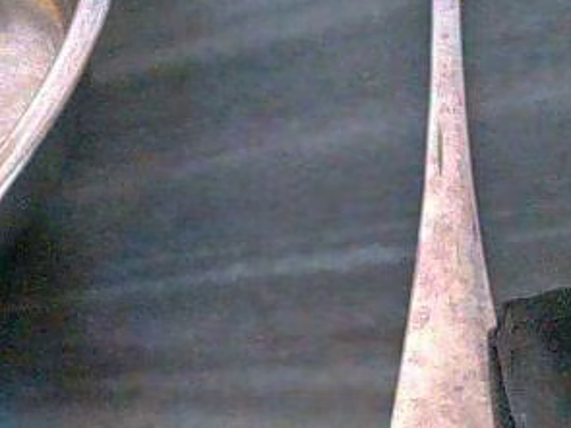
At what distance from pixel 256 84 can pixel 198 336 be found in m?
0.05

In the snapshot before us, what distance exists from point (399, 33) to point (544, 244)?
49 millimetres

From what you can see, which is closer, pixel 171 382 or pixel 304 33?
pixel 171 382

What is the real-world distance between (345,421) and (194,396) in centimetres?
2.2

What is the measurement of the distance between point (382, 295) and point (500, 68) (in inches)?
1.80

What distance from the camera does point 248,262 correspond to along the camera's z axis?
12.5 cm

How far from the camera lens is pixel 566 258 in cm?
11.6

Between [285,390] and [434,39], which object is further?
[434,39]

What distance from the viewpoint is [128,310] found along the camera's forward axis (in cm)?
12.4

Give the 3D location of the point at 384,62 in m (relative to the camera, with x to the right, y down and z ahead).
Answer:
(0.017, -0.026, 0.143)

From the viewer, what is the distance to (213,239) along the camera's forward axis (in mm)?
128

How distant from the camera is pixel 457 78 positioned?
0.441 ft

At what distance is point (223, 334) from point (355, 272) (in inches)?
0.86

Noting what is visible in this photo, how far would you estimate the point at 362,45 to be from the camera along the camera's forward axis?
0.15 metres

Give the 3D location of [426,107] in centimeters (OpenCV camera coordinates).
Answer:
(2.3, -1.7, 13.5)

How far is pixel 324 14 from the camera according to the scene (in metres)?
0.15

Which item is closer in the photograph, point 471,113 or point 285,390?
point 285,390

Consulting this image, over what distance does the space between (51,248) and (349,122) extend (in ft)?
0.18

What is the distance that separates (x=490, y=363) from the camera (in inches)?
4.24

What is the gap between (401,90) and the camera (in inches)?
5.44

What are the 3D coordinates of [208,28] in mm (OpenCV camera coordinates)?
(-16, -37, 157)
